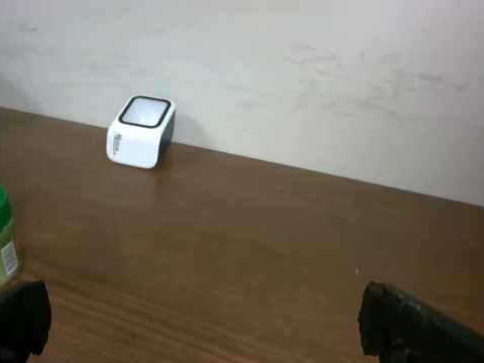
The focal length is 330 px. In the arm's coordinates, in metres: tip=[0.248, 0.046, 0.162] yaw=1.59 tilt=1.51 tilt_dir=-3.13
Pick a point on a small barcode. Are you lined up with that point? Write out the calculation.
Small barcode: pixel (8, 253)
Going straight down, the gripper lands: below the image
Error right in the image ≈ -0.162 m
Error up in the image ≈ 0.162 m
Image right, in the arm's axes = (cos(yaw), sin(yaw)) = (cos(1.59), sin(1.59)) = (-0.019, 1.000)
Image up, in the arm's axes = (-sin(yaw), cos(yaw)) = (-1.000, -0.019)
Move = error right · image right + error up · image up = -0.162 · (-0.019, 1.000) + 0.162 · (-1.000, -0.019) = (-0.159, -0.165) m
Goal = tip + move = (0.248, 0.046) + (-0.159, -0.165) = (0.089, -0.119) m
Distance to move = √((-0.159)² + (-0.165)²) = 0.229 m
Lined up (within 0.02 m)? 0.229 ≥ 0.02, so no
